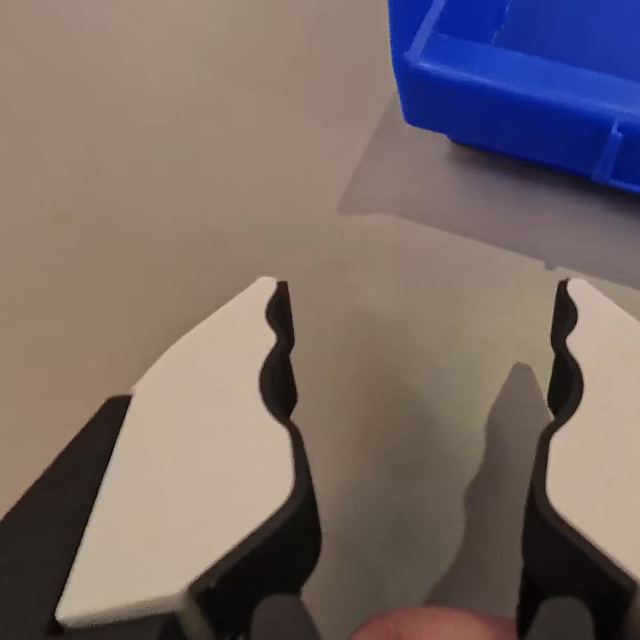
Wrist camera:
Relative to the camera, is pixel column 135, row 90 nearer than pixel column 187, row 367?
no
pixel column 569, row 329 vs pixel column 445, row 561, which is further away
pixel column 445, row 561
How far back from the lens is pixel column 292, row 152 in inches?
about 8.3 in
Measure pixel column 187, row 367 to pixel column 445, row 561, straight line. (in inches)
about 3.6 in
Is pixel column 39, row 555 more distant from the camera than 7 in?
no
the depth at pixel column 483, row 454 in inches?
about 6.0 in
